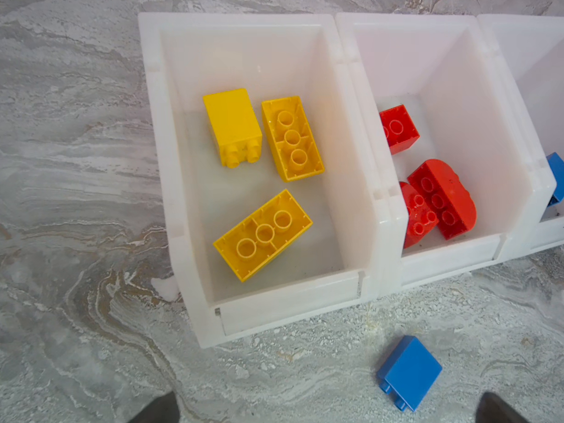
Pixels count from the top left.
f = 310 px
If we want the blue lego at <408, 373> and the yellow brick at <264, 234> less likely to touch, which way should the blue lego at <408, 373> be nudged sideways in the picture, right or left? Answer in JSON. Answer: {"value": "right"}
Someone sees this photo directly on a screen. Which half, right or left, should they look at to find the blue lego at <408, 373>? Answer in JSON. Answer: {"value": "right"}
Scanning upward from the bottom edge of the image, which of the yellow brick at <264, 234> or the blue lego at <408, 373> do you hit last? Answer in JSON. Answer: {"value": "the yellow brick"}
Does a band rising from the image's bottom edge touch the yellow brick at <264, 234> before it touches the blue lego at <408, 373>? Answer in JSON. Answer: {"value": "no"}
